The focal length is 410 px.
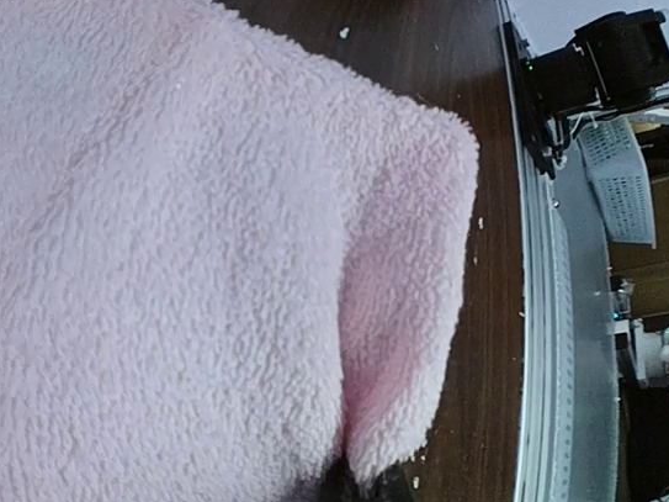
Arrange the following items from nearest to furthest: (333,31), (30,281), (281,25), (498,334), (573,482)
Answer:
(30,281), (281,25), (333,31), (498,334), (573,482)

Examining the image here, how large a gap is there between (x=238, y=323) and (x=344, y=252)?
0.029 metres

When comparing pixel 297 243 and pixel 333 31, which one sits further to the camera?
pixel 333 31

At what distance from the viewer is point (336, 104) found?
0.297 feet

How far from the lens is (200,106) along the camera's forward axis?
73 mm

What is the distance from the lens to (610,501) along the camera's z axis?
0.453 m

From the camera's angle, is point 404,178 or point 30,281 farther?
point 404,178

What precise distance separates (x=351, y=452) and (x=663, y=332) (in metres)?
0.988

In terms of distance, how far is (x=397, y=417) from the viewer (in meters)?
0.076

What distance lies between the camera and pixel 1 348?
4.3 cm

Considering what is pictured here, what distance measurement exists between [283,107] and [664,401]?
1015 millimetres

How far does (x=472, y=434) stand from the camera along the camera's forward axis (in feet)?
0.523

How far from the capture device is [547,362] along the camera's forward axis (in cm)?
25.6

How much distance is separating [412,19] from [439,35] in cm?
3.4

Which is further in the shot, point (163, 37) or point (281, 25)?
point (281, 25)

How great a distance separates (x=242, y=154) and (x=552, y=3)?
23.72 inches

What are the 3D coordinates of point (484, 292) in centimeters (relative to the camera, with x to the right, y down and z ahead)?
(7.3, 2.0, 19.2)

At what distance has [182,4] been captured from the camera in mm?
70

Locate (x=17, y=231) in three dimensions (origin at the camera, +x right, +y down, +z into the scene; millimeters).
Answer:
(-46, -3, 48)

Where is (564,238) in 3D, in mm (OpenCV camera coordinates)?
(223, -13, 360)

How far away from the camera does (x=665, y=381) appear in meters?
0.690

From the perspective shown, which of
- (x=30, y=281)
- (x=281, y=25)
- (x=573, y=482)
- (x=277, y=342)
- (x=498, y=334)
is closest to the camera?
(x=30, y=281)

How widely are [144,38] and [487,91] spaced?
10.46 inches
